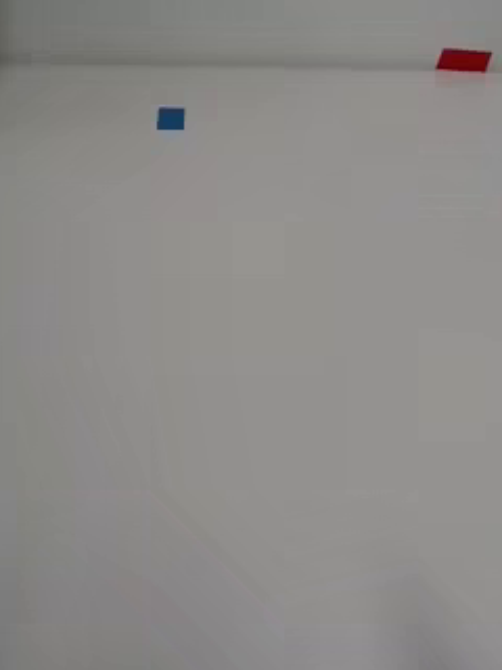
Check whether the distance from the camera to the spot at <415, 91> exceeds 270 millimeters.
yes

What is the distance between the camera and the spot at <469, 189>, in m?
0.508 meters

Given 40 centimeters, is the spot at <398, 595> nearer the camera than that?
yes

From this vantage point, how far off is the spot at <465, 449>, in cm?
33.3 centimeters

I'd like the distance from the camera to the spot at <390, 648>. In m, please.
0.265 meters

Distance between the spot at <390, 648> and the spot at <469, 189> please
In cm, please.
32.0 centimeters

